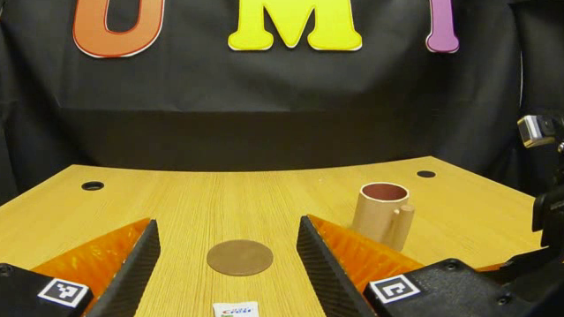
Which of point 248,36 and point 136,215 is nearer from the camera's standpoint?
point 136,215

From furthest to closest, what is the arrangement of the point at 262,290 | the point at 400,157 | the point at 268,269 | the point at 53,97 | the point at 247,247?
the point at 400,157 → the point at 53,97 → the point at 247,247 → the point at 268,269 → the point at 262,290

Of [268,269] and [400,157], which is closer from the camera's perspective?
[268,269]

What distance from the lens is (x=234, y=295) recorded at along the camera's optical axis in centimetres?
29.7

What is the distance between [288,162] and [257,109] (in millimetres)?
178

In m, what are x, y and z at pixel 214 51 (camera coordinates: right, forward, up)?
(-0.156, 0.604, 0.284)

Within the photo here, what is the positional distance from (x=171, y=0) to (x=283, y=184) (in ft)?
1.870

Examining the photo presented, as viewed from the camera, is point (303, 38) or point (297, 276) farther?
point (303, 38)

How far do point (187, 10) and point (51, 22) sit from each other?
373 mm

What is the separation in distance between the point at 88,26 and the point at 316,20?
0.582 m

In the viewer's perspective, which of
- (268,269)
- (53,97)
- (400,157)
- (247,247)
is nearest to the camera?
(268,269)

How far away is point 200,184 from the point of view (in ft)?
2.014

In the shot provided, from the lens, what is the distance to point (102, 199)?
476 millimetres

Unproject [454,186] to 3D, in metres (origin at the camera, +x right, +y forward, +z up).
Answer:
(0.424, 0.600, -0.099)

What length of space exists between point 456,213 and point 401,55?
1.584 feet

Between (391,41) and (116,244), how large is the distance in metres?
0.779

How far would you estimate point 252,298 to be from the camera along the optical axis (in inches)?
11.63

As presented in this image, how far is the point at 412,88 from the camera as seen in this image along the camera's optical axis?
2.399 ft

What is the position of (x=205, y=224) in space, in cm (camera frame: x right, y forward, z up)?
(-12.3, 45.4, -13.1)

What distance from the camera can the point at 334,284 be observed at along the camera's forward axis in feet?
0.337

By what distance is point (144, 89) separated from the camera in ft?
1.912

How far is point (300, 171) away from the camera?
72.6 centimetres

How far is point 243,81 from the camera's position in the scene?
2.090 feet
